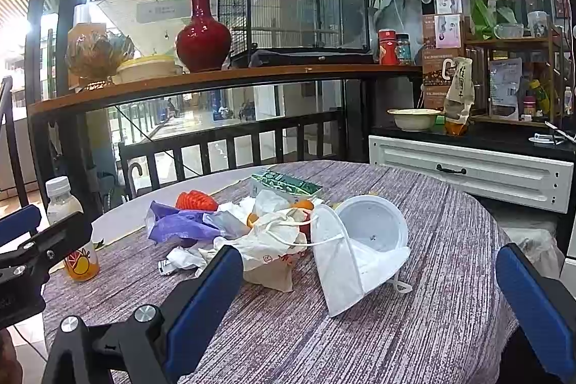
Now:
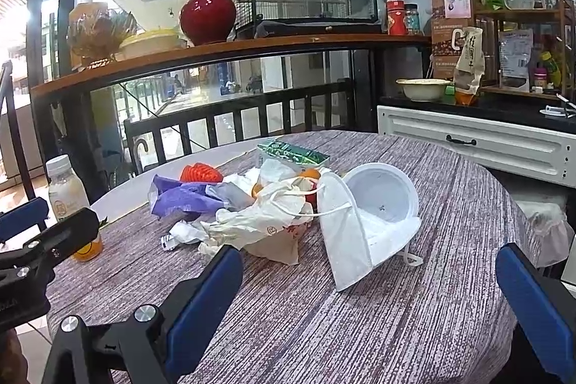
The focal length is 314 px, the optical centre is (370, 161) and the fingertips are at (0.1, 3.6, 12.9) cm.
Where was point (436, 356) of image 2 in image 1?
[425, 377]
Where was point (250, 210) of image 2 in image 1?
[246, 238]
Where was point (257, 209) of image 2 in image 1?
[254, 238]
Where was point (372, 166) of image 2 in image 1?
[363, 198]
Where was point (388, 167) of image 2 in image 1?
[379, 199]
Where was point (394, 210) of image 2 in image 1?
[385, 240]
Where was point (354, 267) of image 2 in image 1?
[346, 294]
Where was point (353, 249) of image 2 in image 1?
[345, 277]
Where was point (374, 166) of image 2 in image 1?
[365, 198]
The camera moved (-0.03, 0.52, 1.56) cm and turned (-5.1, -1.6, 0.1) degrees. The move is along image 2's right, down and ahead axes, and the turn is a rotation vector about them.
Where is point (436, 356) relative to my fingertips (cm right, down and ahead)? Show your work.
Match in image 1: (425, 377)
Lens distortion: too large to triangulate
Estimated depth ≈ 19.6 cm
Right of the camera ≈ 4.9 cm
Down from the camera ≈ 14.4 cm
Offset = (right, down, depth) − fingertips = (4.9, 14.4, 19.6) − (0.1, 3.6, 12.9) = (4.8, 10.8, 6.7) cm
Between the fingers? no
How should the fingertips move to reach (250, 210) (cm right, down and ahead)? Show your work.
Match in image 1: (246, 238)
Lens distortion: small
Corrected for the turn = (246, 238) rotated by (5.1, 1.6, -0.1) degrees = (258, 208)
Shift in x = 258 − 250 = 8 px, too small to triangulate
Estimated depth ≈ 27.5 cm
Right of the camera ≈ -11.1 cm
Down from the camera ≈ 4.6 cm
Offset = (right, down, depth) − fingertips = (-11.1, 4.6, 27.5) − (0.1, 3.6, 12.9) = (-11.2, 1.0, 14.6) cm
Between the fingers? no
